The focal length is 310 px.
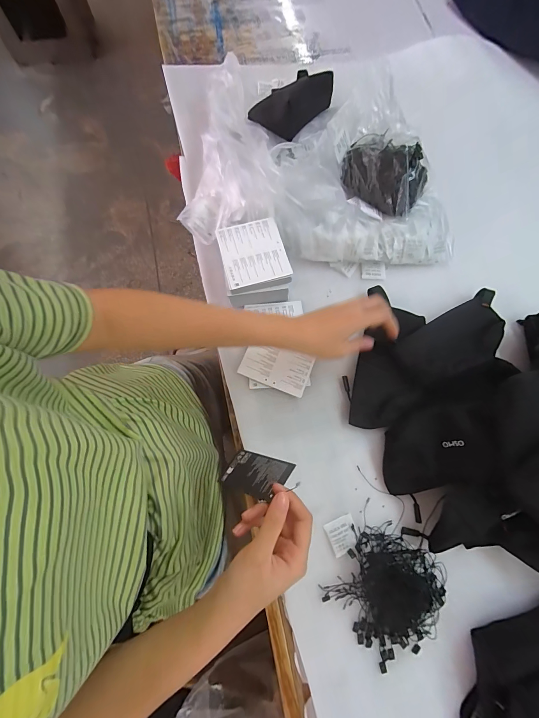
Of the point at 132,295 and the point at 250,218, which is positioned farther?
the point at 250,218

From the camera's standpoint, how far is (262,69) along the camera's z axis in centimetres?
63.6

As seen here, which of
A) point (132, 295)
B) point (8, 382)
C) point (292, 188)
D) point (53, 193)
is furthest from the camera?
point (53, 193)

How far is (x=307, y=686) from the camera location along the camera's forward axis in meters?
0.364

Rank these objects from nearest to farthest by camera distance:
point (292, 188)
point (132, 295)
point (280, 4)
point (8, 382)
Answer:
point (8, 382), point (132, 295), point (292, 188), point (280, 4)

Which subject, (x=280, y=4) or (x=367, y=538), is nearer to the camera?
(x=367, y=538)

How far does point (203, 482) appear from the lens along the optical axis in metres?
0.422

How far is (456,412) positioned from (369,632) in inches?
11.47

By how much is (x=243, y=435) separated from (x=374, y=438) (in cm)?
18.6

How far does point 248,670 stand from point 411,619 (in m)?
0.290

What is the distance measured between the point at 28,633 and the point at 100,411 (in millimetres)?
186

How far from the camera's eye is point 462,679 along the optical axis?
363 millimetres

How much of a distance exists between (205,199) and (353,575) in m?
0.575

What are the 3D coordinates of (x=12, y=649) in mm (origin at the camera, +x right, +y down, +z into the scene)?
(-151, 170, 180)

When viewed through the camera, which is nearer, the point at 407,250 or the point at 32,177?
the point at 407,250

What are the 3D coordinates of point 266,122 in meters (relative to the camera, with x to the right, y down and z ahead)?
(-0.006, -0.395, 0.512)

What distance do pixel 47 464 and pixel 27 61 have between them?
8.677ft

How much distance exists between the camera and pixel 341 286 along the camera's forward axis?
20.14 inches

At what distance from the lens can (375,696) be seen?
35.8 cm

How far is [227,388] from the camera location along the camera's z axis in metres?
0.449

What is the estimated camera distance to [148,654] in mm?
268

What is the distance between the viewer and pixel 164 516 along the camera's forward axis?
13.02 inches

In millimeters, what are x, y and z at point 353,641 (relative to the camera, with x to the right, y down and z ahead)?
(101, 344, 372)
